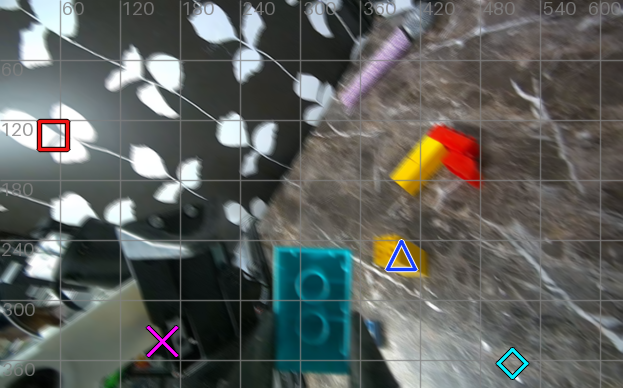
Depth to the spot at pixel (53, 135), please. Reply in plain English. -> Around 20.7 in.
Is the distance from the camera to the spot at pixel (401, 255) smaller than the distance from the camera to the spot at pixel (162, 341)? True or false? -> False
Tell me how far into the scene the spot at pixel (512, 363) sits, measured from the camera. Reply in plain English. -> Looks like 8.2 in.
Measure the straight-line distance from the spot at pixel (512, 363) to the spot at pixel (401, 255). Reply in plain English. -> Looks like 5.1 in.
